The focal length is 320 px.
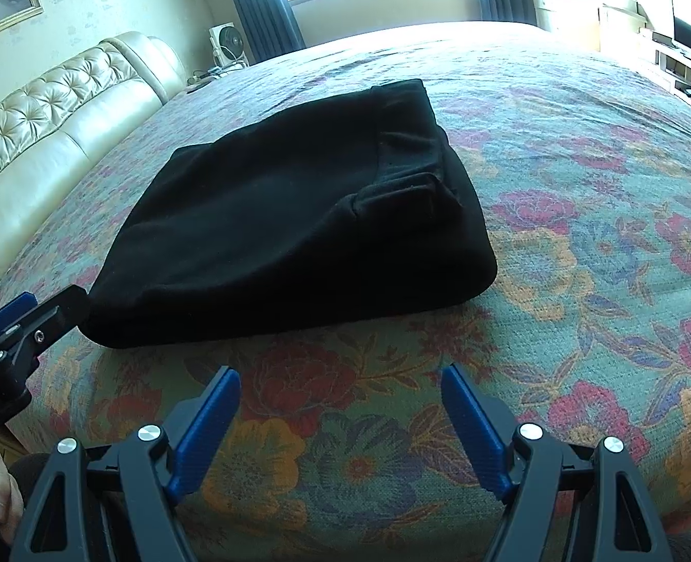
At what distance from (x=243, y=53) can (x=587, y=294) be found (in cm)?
332.8

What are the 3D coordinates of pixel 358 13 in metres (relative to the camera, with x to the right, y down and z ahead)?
(0.132, -2.580, 2.244)

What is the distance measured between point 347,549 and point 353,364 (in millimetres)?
95

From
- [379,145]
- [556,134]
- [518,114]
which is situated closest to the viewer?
[379,145]

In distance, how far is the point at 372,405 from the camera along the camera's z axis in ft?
0.47

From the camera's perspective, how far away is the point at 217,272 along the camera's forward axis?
0.16 metres

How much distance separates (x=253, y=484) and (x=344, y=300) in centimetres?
10.6

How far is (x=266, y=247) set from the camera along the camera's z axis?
16.5 cm

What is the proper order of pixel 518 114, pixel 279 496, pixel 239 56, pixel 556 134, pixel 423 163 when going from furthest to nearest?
pixel 239 56, pixel 518 114, pixel 556 134, pixel 423 163, pixel 279 496

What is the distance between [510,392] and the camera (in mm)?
128

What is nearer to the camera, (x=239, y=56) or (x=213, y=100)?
(x=213, y=100)

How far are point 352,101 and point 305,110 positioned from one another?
0.135ft

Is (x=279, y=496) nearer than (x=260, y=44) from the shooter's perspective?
Yes

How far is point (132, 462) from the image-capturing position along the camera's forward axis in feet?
0.18

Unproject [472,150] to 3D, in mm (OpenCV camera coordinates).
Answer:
(124, -128, 274)

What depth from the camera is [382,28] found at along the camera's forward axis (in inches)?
92.16

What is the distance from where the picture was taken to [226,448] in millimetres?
144

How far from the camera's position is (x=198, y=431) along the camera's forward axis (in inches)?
3.01

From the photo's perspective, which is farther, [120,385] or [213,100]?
[213,100]

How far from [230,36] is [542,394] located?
3165 mm

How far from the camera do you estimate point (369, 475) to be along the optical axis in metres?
0.12

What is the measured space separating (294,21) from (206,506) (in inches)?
134.27

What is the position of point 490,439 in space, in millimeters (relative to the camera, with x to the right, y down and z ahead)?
(39, 43, 71)
